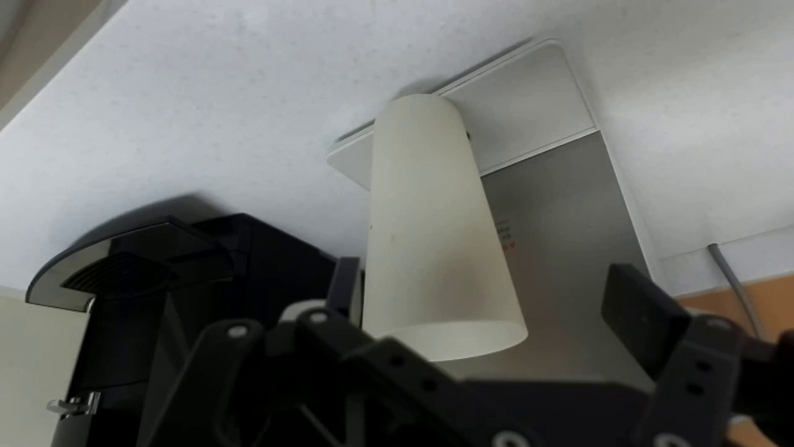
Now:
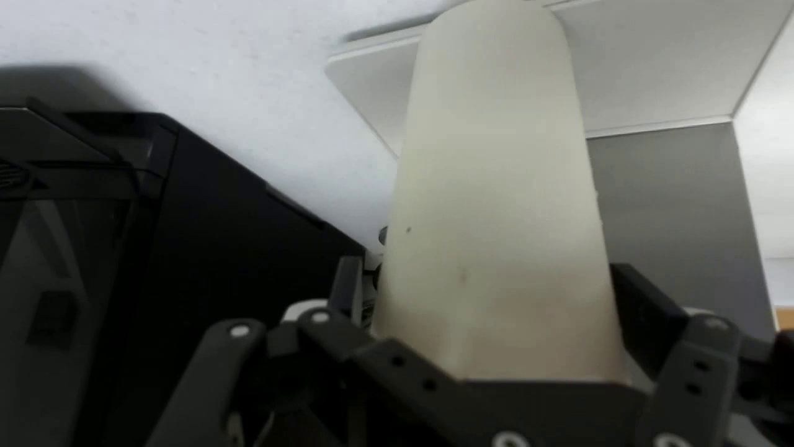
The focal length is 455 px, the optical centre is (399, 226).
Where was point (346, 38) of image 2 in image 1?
[336, 141]
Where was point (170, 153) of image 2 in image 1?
[250, 237]
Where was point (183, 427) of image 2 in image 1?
on the gripper
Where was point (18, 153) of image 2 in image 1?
[162, 254]
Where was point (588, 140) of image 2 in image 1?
[512, 166]
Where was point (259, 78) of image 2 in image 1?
[295, 176]
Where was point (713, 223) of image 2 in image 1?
[595, 199]
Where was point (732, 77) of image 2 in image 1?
[571, 106]
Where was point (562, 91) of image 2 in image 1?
[442, 142]
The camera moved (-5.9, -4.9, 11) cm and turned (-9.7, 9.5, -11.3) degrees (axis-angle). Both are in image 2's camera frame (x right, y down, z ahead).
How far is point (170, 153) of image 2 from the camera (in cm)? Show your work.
In image 1: (250, 237)
Lens distortion: small
Without the rotation = (250, 237) rotated by (9.7, -9.5, 11.3) degrees = (167, 118)
Shift in y = 118 - 153 = -35 px
Pixels from centre = 118 - 226 = -108 px
Depth = (focal length * move down - pixels from centre * move ahead) / shift = (455 * (-4.9) - (-108) * 11) / (-35) = (-2229.5 - (-1188)) / (-35) = -1041.5 / (-35) = 29.8 cm
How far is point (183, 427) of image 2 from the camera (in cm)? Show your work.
In image 1: it moves with the camera, so can't triangulate
Depth by eye ~ 8.0 cm
